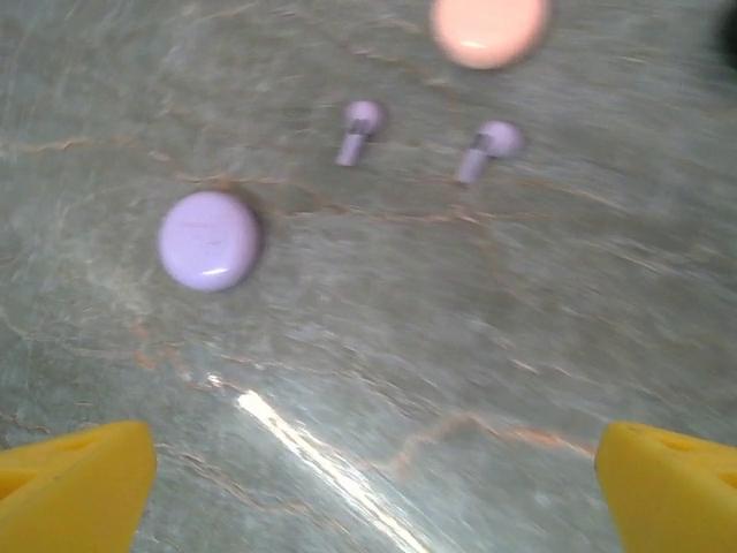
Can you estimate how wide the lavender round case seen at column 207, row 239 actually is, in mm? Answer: Maybe 51 millimetres.
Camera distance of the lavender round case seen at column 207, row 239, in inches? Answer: Around 8.5 inches.
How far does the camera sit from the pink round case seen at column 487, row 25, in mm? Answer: 199 millimetres or so.
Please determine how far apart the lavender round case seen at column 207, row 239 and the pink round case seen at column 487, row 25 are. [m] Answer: My estimate is 0.162 metres.
